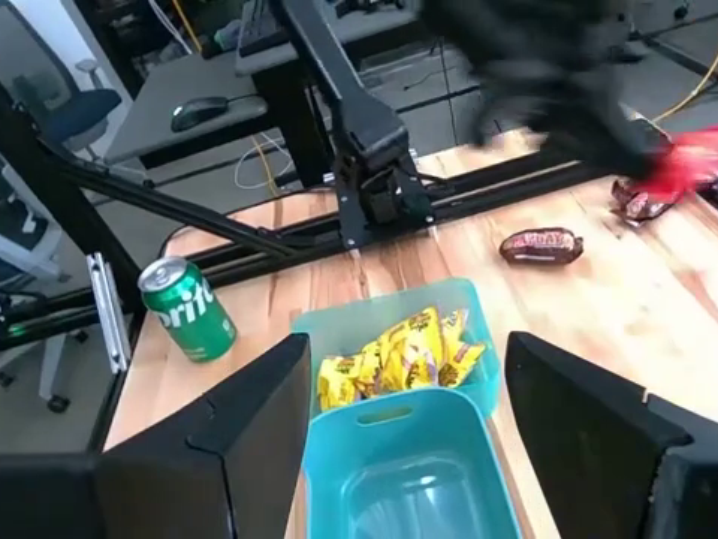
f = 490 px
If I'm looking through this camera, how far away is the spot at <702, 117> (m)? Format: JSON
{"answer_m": 2.08}

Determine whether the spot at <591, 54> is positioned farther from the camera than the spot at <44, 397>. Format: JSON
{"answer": false}

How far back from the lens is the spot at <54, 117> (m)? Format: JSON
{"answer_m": 2.90}

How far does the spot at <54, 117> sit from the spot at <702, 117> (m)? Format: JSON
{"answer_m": 3.43}

